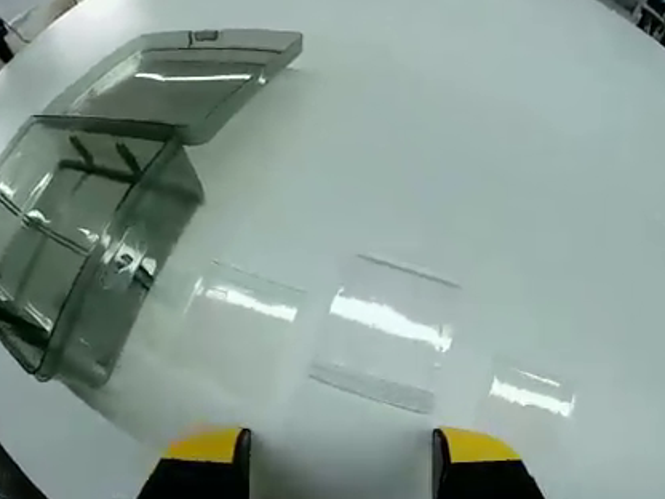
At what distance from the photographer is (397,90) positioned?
8.18 inches

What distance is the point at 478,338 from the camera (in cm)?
13.2

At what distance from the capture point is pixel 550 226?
0.159 meters

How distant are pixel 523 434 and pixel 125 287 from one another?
18.2 centimetres

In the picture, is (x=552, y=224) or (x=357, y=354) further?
(x=552, y=224)

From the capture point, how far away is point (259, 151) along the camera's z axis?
182mm

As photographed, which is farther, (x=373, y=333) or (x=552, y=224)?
(x=552, y=224)

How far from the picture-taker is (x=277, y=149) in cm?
18.2

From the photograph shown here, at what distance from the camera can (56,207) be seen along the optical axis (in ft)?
0.560

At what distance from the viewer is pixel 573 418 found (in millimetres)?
112

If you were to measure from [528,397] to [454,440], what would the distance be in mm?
58

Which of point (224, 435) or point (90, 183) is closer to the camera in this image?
point (224, 435)

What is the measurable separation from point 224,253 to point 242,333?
0.131 feet

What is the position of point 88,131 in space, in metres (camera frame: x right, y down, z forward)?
(-0.144, -0.075, 0.154)

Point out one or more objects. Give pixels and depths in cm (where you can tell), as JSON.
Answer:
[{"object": "box", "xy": [80, 235], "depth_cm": 15.9}, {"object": "clear flat sheet", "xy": [381, 336]}]

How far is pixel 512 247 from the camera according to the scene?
0.501 ft

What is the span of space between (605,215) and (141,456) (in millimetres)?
287

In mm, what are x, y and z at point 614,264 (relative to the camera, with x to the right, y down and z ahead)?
(167, 4, 148)
